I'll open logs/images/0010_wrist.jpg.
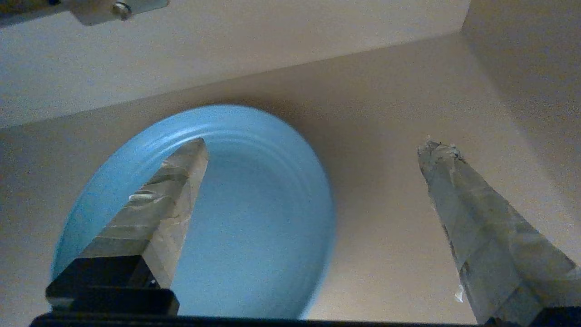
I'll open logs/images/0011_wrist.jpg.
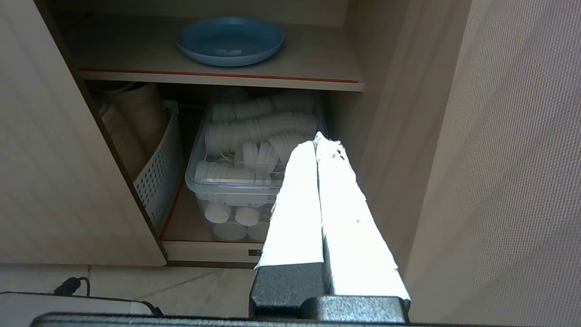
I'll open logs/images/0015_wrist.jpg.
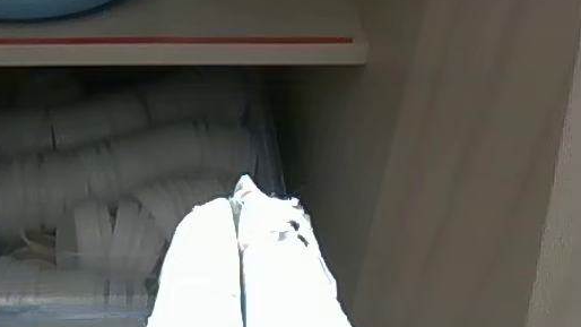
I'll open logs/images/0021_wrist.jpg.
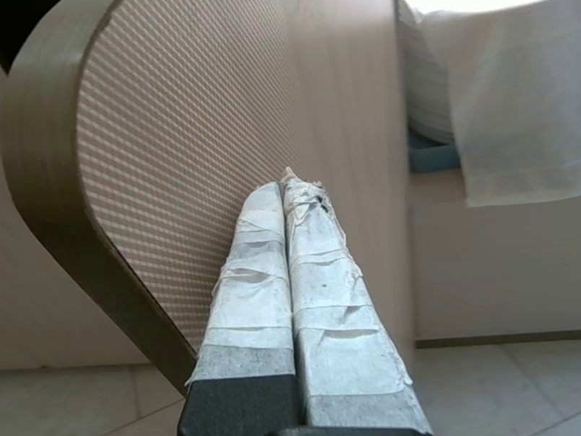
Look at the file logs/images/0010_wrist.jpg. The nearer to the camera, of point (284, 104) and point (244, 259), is point (244, 259).
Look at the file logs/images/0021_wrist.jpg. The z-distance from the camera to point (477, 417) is 0.832 m.
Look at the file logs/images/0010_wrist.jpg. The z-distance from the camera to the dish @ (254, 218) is 0.212 m.
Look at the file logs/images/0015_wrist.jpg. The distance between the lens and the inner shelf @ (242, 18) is 0.526 m.
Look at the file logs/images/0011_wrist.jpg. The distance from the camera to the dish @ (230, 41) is 0.585 m.
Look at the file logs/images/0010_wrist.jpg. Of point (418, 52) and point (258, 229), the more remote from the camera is point (418, 52).
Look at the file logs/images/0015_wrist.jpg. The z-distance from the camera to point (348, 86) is 0.553 m.
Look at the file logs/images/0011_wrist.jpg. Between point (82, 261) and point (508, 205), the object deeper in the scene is point (82, 261).
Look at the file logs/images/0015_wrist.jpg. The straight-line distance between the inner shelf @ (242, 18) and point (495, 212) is 0.260 m.
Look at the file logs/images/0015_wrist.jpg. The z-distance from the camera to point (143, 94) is 0.808 m.
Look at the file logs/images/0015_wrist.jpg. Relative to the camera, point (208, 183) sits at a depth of 0.701 m.
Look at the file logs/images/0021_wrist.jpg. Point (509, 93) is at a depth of 0.576 m.
